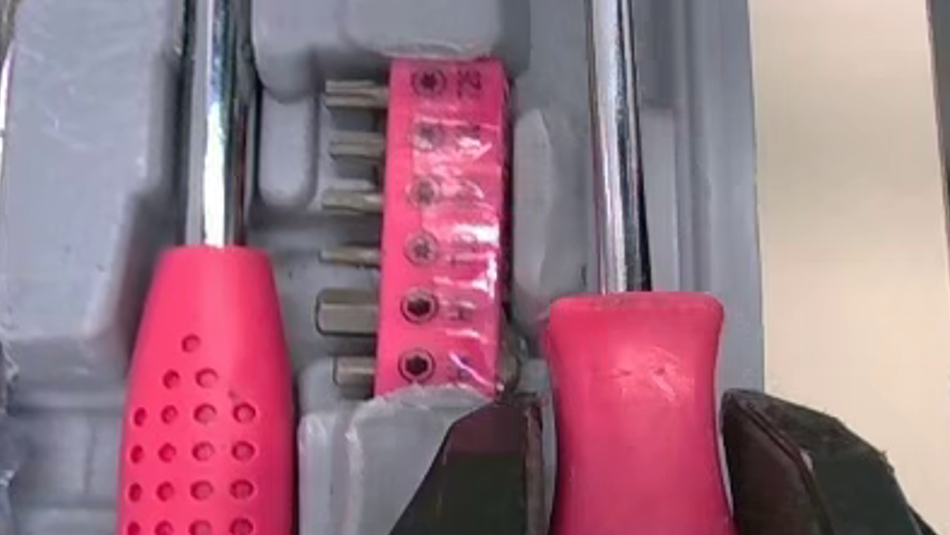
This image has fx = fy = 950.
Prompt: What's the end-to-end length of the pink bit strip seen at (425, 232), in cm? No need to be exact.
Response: Around 4 centimeters

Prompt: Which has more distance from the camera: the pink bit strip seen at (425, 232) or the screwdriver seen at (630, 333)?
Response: The pink bit strip

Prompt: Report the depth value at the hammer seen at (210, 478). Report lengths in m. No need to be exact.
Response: Around 0.11 meters

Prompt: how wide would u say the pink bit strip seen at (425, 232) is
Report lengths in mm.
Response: Around 16 millimeters

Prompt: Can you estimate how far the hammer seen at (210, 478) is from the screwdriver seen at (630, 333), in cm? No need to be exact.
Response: Around 6 centimeters

